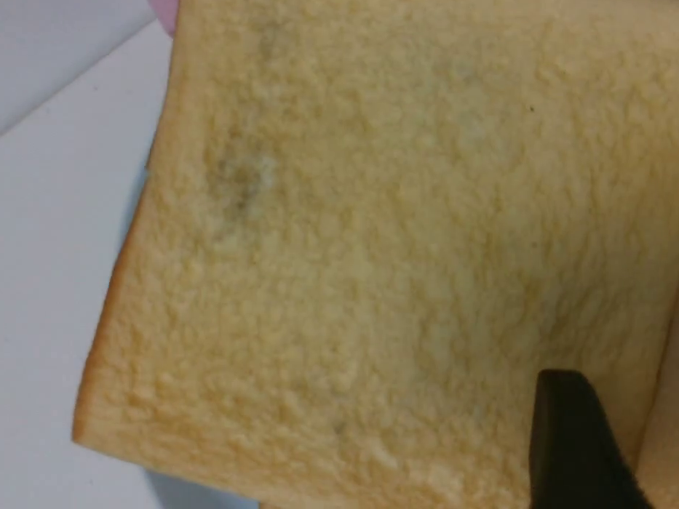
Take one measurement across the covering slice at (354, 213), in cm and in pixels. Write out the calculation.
Physical size ≈ 11.1 cm
Edge pixels: (150, 161), (674, 297)
Apparent size = √((674 − 150)² + (297 − 161)²) = 541 px
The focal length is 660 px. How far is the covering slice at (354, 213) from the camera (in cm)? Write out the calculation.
Depth = focal length × physical size ÷ apparent size = 660 × 11.1 ÷ 541 = 13.5 cm
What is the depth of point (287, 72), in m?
0.136
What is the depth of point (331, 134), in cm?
13.4
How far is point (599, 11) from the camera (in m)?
0.123
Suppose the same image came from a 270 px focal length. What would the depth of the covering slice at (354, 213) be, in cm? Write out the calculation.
Depth = focal length × physical size ÷ apparent size = 270 × 11.1 ÷ 541 = 5.5 cm
